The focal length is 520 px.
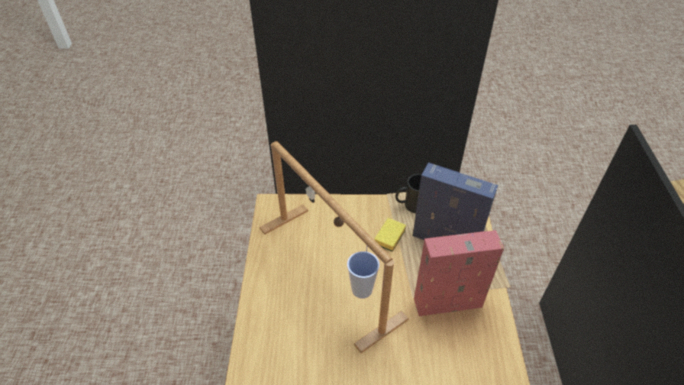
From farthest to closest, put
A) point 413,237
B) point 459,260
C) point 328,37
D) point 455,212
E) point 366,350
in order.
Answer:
1. point 328,37
2. point 413,237
3. point 455,212
4. point 366,350
5. point 459,260

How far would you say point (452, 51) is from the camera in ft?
5.651

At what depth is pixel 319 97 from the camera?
186.2cm

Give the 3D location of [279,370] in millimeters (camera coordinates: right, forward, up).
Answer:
(-154, 1295, -441)

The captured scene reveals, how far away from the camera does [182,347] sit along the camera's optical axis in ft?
6.733

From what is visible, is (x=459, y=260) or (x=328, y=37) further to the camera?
(x=328, y=37)

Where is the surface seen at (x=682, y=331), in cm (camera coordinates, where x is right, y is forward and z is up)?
(81.8, 125.7, -33.3)

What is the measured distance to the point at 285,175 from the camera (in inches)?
84.53

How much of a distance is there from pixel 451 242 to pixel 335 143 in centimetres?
88.9

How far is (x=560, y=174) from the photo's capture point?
271.6cm

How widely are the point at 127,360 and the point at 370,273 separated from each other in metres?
1.264

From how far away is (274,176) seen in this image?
2154 mm

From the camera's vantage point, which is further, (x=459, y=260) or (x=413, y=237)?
(x=413, y=237)

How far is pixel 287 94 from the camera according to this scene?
6.082 feet

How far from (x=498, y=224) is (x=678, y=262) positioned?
3.973ft

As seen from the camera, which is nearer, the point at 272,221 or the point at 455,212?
the point at 455,212

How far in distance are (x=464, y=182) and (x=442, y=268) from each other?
0.854 feet

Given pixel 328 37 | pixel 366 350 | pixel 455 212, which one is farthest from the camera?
pixel 328 37

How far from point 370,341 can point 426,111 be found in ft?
2.994

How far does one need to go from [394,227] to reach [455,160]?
0.626m

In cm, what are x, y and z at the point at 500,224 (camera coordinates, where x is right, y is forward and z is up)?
(75.3, 248.5, -15.1)

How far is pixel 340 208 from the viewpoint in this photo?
48.51 inches

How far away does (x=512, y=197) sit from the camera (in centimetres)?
260.4
